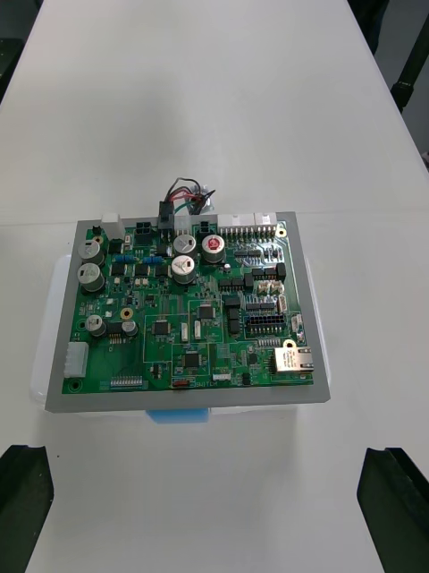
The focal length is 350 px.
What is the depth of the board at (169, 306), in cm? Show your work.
Physical size: about 16.9 cm
Endpoints: (75, 309), (299, 303)
Size in the image = sqrt((299 - 75)^2 + (309 - 303)^2) = 224 px
Depth = focal length * physical size / size in the image = 350 * 16.9 / 224 = 26.4 cm
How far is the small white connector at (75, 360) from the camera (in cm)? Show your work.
Physical size: about 2.5 cm
Endpoints: (74, 377), (78, 342)
Size in the image = sqrt((78 - 74)^2 + (377 - 342)^2) = 35 px
Depth = focal length * physical size / size in the image = 350 * 2.5 / 35 = 25.0 cm
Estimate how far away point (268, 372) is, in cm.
24.0
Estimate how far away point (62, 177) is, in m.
0.543
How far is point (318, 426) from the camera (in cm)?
36.0
